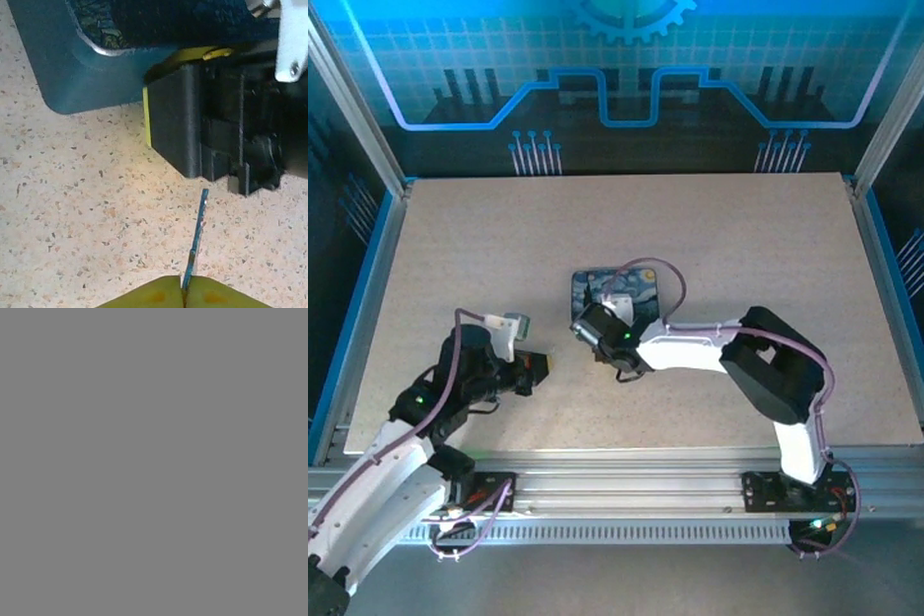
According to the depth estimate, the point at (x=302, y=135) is 0.16 m from the camera.
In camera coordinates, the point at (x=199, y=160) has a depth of 0.20 m.
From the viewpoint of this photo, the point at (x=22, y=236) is 0.20 m away.
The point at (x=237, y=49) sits 0.21 m from the camera.
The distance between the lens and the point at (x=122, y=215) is 0.23 m.
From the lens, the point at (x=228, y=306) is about 0.07 m away.
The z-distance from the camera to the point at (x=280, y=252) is 0.28 m.
